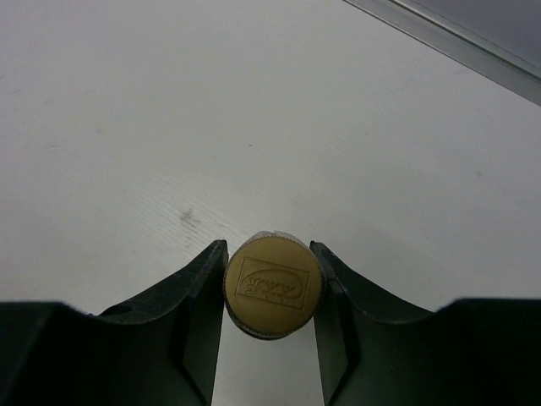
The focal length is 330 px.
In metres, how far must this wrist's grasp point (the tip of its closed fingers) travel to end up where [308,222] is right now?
0.11

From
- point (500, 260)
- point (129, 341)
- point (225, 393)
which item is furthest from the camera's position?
point (500, 260)

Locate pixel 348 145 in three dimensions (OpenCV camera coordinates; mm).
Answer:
(68, -46, 277)

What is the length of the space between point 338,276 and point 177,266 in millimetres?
175

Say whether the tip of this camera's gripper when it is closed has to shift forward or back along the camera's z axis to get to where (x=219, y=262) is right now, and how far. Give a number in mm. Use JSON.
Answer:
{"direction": "back", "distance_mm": 31}

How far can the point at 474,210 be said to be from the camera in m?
0.27

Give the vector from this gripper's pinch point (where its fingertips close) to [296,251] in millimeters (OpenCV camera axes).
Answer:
(8, -6, -52)

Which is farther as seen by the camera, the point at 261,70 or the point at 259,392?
the point at 261,70

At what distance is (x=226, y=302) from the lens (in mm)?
98

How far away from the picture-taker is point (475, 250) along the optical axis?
0.26 m

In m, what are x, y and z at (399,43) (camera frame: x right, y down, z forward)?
(0.122, -0.146, 0.306)

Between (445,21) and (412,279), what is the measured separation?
25.4 cm

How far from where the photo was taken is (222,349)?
0.23 metres

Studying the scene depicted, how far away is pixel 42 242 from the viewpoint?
0.820 ft

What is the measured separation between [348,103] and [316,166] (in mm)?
66

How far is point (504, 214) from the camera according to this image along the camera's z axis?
0.27m

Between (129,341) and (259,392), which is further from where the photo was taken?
(259,392)

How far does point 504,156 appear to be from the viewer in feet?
0.91

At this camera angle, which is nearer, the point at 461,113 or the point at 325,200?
the point at 325,200

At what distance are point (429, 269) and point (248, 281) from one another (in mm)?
205

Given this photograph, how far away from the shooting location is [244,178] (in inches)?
10.52

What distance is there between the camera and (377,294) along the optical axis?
0.278ft

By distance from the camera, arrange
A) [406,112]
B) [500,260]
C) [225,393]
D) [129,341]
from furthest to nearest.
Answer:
1. [406,112]
2. [500,260]
3. [225,393]
4. [129,341]

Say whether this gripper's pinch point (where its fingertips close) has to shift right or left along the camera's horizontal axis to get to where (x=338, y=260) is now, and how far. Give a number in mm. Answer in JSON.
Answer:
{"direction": "right", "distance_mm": 24}

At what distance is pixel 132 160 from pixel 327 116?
0.545 ft

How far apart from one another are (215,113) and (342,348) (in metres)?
0.24

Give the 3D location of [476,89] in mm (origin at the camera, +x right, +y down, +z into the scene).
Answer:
(187, -101, 295)
